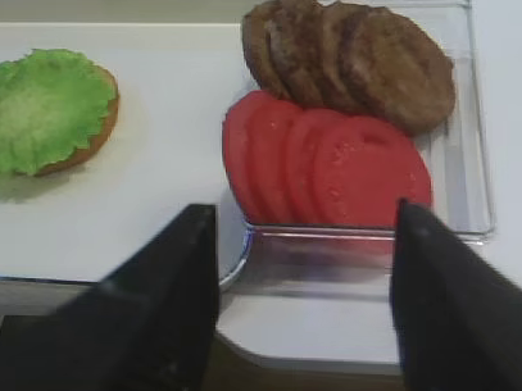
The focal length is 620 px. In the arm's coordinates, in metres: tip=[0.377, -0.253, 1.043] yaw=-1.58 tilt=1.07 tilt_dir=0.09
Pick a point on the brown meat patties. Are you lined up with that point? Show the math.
Brown meat patties: at (354, 62)
Spot straight below the gripper: below the image
Offset right in the image ≈ 0.001 m
Offset up in the image ≈ 0.214 m
Image right, in the arm's axes = (cos(yaw), sin(yaw)) = (cos(-1.58), sin(-1.58)) = (-0.009, -1.000)
Image up, in the arm's axes = (-sin(yaw), cos(yaw)) = (1.000, -0.009)
Move = offset right * image right + offset up * image up = 0.001 * (-0.009, -1.000) + 0.214 * (1.000, -0.009) = (0.214, -0.003) m
Goal = tip + move = (0.377, -0.253) + (0.214, -0.003) = (0.591, -0.256) m
Length of the move = sqrt(0.214^2 + (-0.003)^2) = 0.214 m
Lined up (within 0.02 m)? 0.214 >= 0.02, so no
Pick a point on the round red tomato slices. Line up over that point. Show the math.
Round red tomato slices: at (327, 160)
Spot straight below the gripper: below the image
Offset right in the image ≈ -0.019 m
Offset up in the image ≈ 0.151 m
Image right, in the arm's axes = (cos(yaw), sin(yaw)) = (cos(-1.58), sin(-1.58)) = (-0.009, -1.000)
Image up, in the arm's axes = (-sin(yaw), cos(yaw)) = (1.000, -0.009)
Move = offset right * image right + offset up * image up = -0.019 * (-0.009, -1.000) + 0.151 * (1.000, -0.009) = (0.151, 0.018) m
Goal = tip + move = (0.377, -0.253) + (0.151, 0.018) = (0.528, -0.235) m
Length of the move = sqrt(0.151^2 + 0.018^2) = 0.152 m
Lined up to begin with (within 0.02 m)? 0.152 >= 0.02, so no
